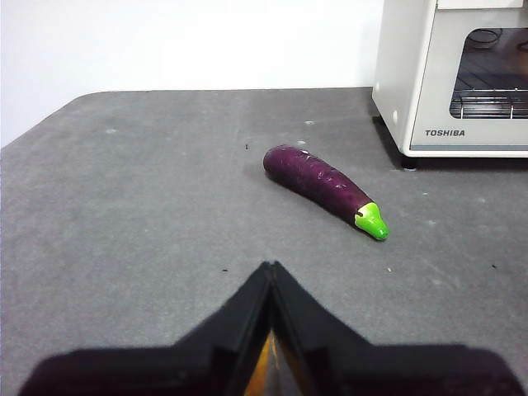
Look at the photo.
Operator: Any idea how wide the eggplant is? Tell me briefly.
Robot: That'd be about 3.9 cm.
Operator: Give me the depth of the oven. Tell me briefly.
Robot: About 38.5 cm from the camera.
